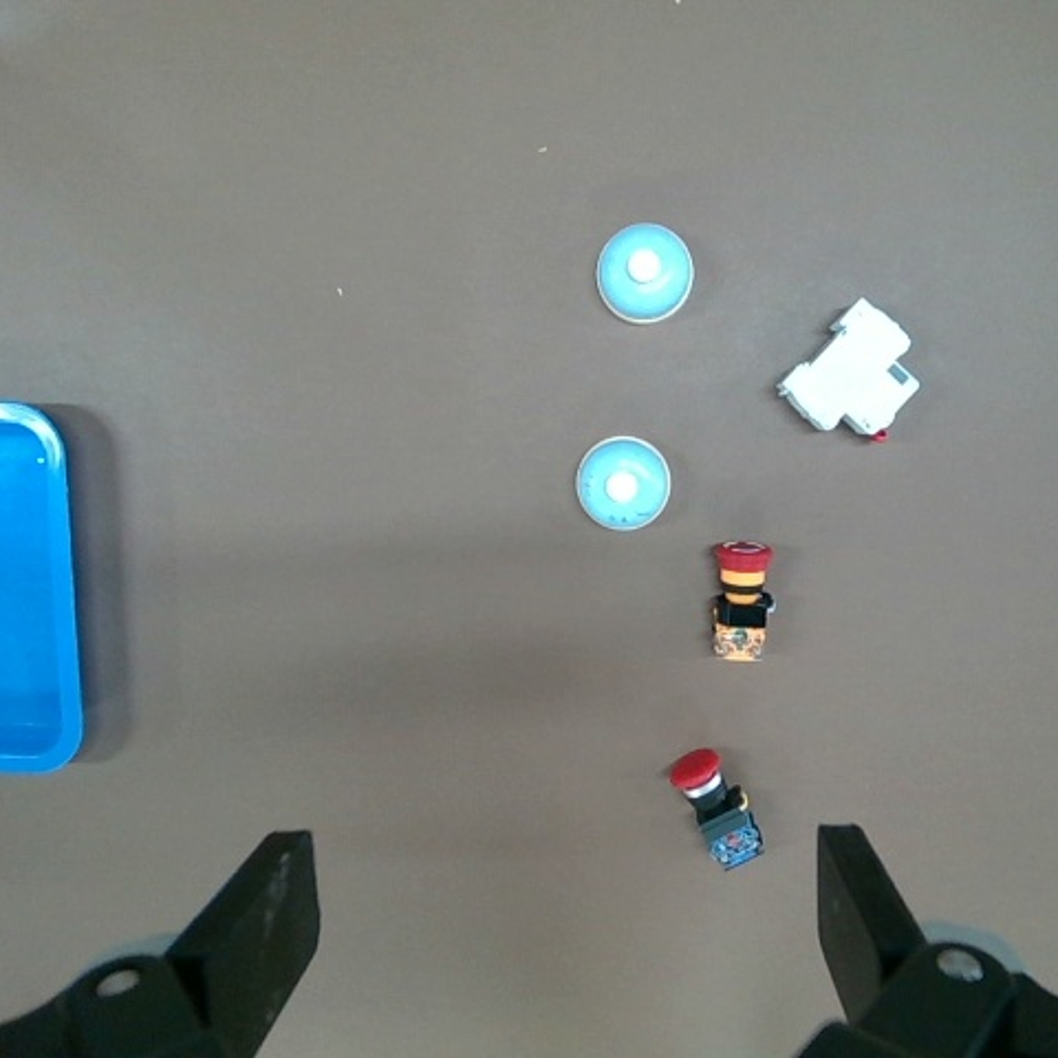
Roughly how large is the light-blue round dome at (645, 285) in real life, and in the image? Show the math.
True size ≈ 6.2 cm
Opposite edges: (645, 223), (645, 322)
Size in pixels = 322 - 223 = 99 px
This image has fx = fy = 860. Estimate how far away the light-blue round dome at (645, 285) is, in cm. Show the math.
Distance = focal length × true size / size in pixels = 860 × 6.2 / 99 = 53.9 cm
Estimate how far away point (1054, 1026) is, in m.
0.100
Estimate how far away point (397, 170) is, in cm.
57.0
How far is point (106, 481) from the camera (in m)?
0.606
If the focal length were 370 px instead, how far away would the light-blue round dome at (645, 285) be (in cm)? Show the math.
Distance = focal length × true size / size in pixels = 370 × 6.2 / 99 = 23.2 cm
